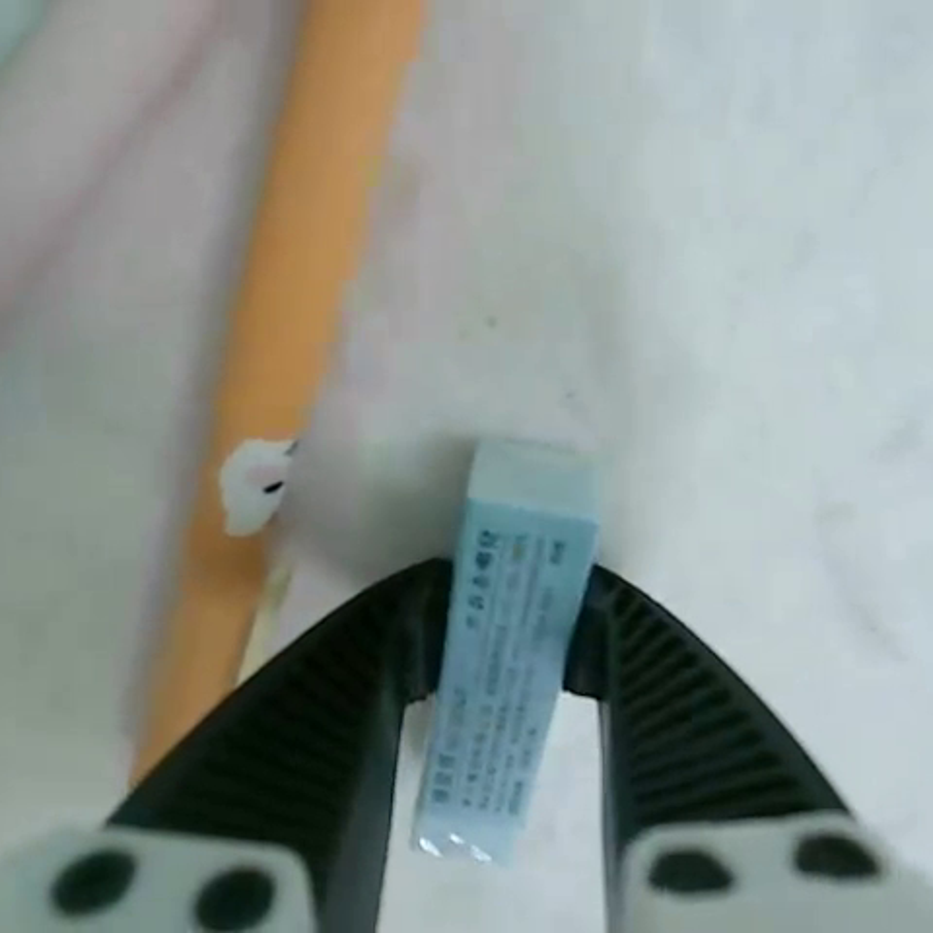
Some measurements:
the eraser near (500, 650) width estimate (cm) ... 1.8
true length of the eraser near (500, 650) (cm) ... 6.9
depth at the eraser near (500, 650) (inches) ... 4.9
